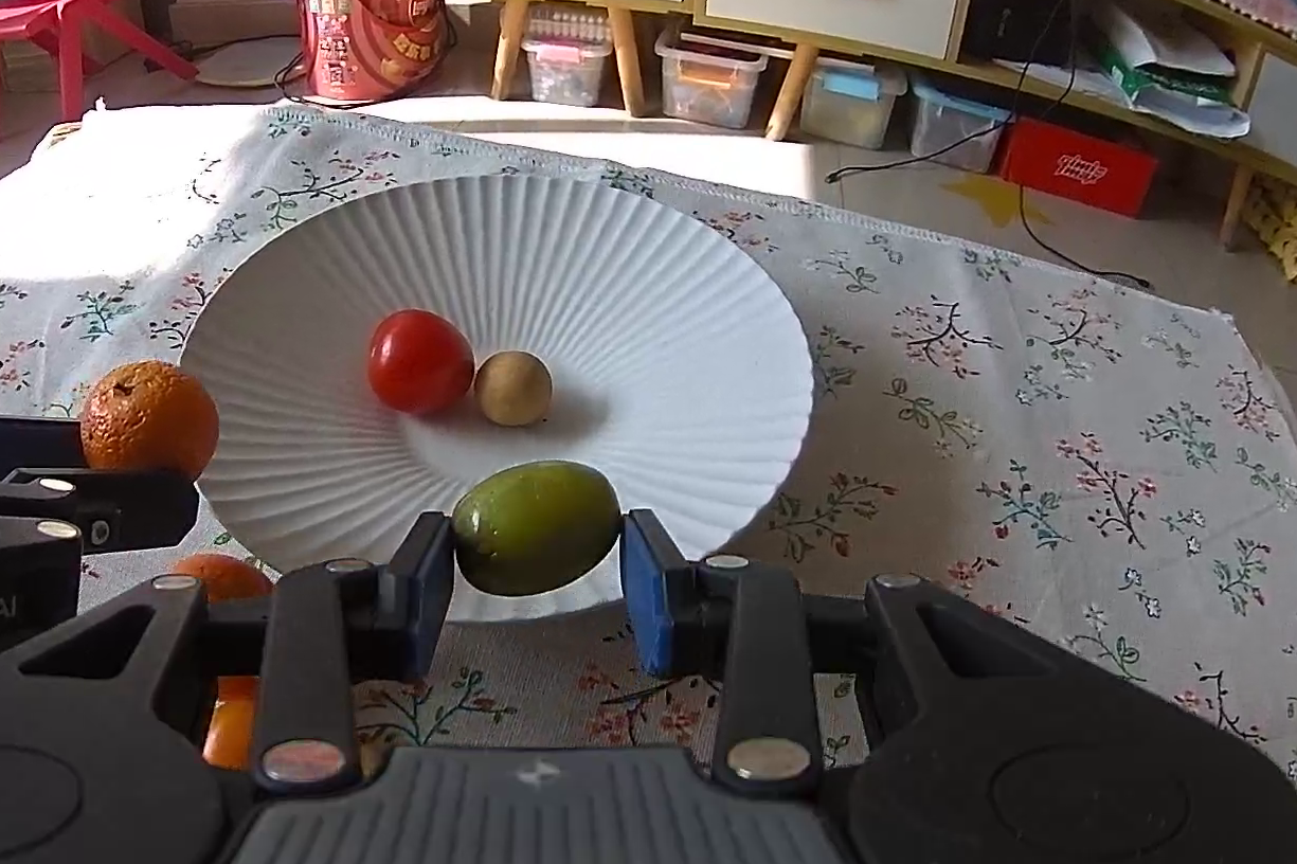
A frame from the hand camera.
true width of the pale round fruit @ (515, 385) = 27 millimetres
proximity winner the floral cloth @ (1067, 448) vs the smooth orange fruit @ (149, 414) = The smooth orange fruit
the oval green fruit @ (532, 528) camera depth = 136 millimetres
